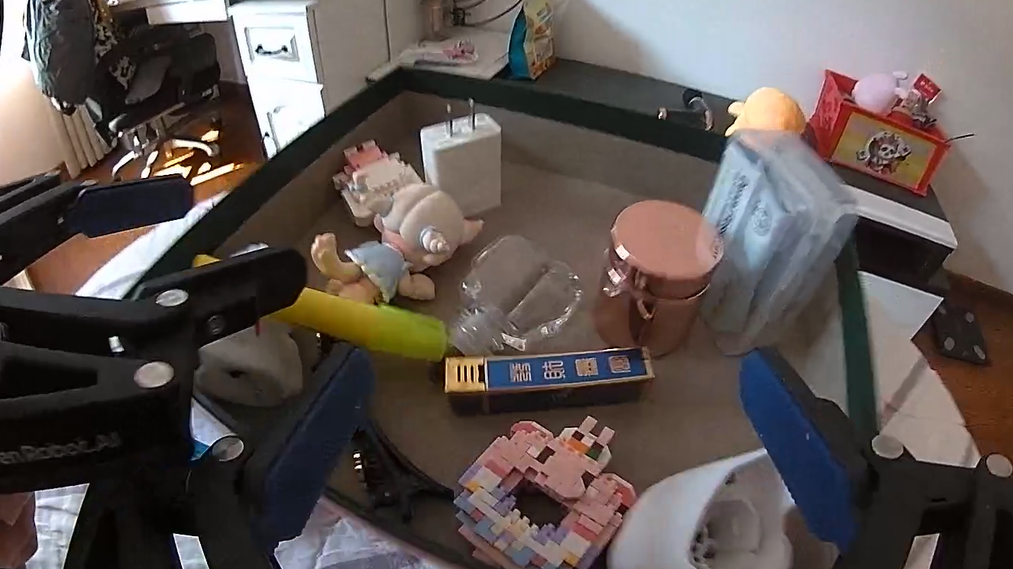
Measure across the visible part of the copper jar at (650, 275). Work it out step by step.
Actual size: about 4.1 cm
Endpoints: (605, 266), (706, 288)
Size in pixels = sqrt((706 - 605)^2 + (288 - 266)^2) = 103 px
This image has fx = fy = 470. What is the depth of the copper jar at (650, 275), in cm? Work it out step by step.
Depth = focal length * actual size / size in pixels = 470 * 4.1 / 103 = 18.7 cm
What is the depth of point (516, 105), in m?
0.280
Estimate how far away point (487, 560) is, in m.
0.119
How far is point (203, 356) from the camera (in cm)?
13.0
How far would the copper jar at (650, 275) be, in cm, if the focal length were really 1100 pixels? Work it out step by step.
Depth = focal length * actual size / size in pixels = 1100 * 4.1 / 103 = 43.8 cm
